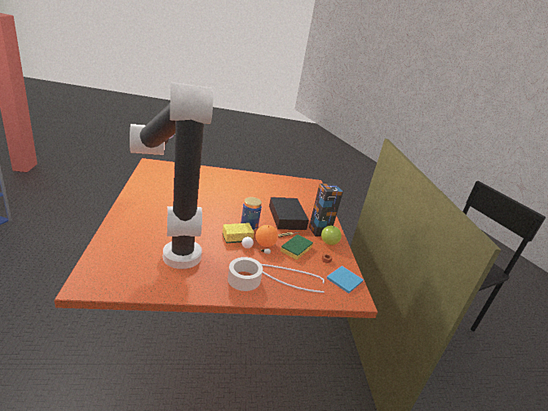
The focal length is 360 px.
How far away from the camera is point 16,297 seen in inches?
75.48

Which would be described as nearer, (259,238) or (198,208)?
(198,208)

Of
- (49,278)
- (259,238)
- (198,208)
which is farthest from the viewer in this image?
(49,278)

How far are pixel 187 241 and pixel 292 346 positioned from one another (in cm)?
103.7

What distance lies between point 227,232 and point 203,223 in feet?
0.485

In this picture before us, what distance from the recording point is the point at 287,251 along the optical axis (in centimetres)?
128.2

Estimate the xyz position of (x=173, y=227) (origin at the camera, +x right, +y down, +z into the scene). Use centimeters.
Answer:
(-29.0, 6.3, 107.6)

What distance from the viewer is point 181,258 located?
1.133 m

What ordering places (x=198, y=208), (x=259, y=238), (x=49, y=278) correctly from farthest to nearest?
(x=49, y=278), (x=259, y=238), (x=198, y=208)

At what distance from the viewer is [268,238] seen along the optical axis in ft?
4.164

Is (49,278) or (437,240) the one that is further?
(49,278)

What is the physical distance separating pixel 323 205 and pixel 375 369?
2.937 feet

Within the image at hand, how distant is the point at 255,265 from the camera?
1148 millimetres

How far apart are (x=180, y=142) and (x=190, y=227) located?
270 millimetres

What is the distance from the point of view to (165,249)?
1.160 metres

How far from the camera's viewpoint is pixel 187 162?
3.199 feet

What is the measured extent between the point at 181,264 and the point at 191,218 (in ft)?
0.512

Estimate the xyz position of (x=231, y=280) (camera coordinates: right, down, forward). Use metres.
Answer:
(-0.127, 0.225, 1.103)

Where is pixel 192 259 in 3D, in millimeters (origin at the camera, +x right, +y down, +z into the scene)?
(-249, 168, 1143)

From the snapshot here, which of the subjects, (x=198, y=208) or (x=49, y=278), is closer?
(x=198, y=208)

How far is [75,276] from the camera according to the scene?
1.056 m

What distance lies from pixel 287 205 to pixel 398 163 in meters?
0.583

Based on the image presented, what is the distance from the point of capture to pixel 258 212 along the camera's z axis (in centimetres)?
135.9
